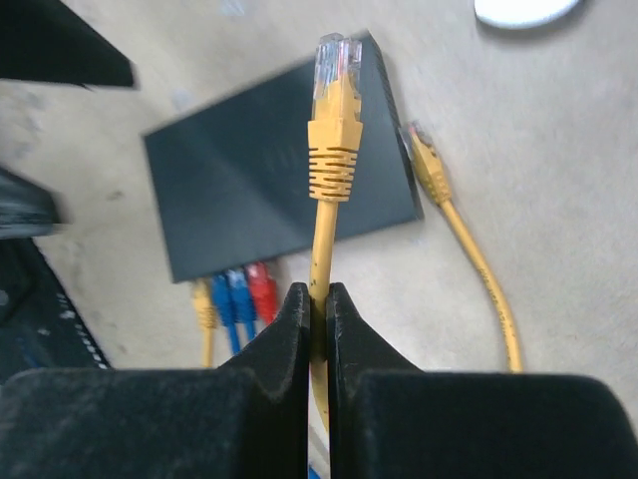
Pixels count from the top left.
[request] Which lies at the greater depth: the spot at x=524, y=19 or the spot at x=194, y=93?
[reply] The spot at x=194, y=93
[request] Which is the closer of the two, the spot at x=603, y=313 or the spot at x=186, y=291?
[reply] The spot at x=603, y=313
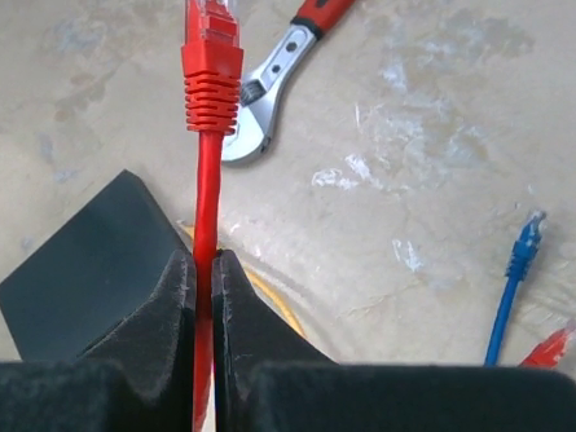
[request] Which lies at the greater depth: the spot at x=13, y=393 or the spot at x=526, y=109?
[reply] The spot at x=526, y=109
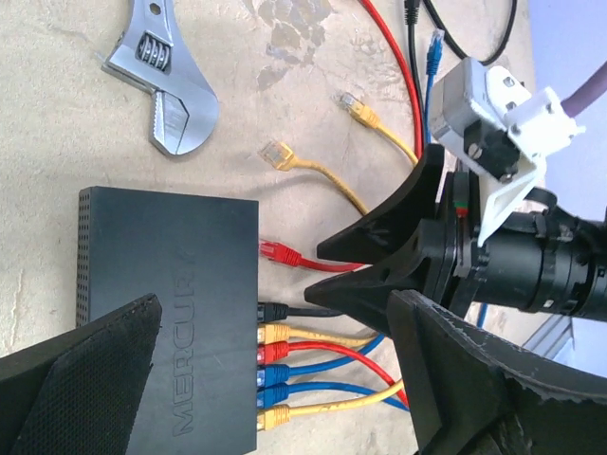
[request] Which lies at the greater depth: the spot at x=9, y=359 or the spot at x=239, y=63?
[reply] The spot at x=239, y=63
